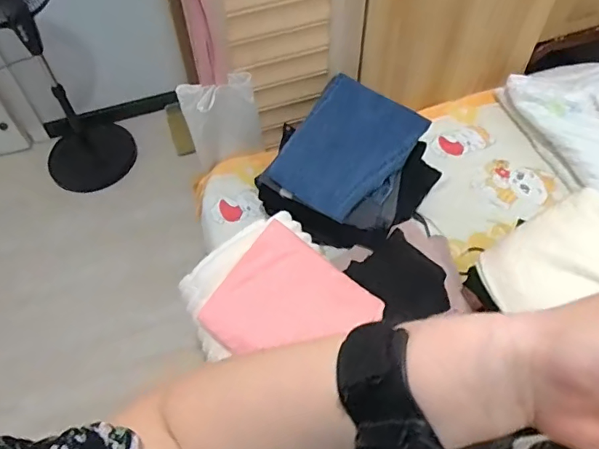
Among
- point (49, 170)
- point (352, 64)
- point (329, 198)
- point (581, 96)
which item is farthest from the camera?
point (49, 170)

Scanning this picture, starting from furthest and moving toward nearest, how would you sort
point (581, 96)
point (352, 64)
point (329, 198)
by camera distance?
point (581, 96), point (352, 64), point (329, 198)

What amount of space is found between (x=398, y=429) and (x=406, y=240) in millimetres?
818

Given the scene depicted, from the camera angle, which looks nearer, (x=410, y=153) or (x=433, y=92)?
(x=410, y=153)

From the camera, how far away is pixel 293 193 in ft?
3.382

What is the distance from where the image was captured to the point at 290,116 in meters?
1.176

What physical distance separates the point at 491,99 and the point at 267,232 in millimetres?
739

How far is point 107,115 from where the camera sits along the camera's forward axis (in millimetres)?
1881

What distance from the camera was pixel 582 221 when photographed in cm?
81.2

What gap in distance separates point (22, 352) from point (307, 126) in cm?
116.7

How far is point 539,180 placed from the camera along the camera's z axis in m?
1.161

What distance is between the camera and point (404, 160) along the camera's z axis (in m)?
0.997

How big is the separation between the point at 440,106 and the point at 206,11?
2.265 ft

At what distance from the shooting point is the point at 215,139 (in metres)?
1.089

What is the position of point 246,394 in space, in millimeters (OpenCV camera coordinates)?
(-30, 91, 264)

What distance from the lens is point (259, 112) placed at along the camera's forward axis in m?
1.118

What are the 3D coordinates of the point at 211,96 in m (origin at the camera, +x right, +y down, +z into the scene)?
(-0.186, -0.267, 1.004)

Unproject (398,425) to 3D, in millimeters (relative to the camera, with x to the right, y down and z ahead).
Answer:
(43, 88, 222)

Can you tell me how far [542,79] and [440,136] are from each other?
0.306m

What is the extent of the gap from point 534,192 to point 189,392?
1062 mm

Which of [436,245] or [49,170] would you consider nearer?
[436,245]

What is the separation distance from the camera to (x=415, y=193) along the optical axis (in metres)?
1.104
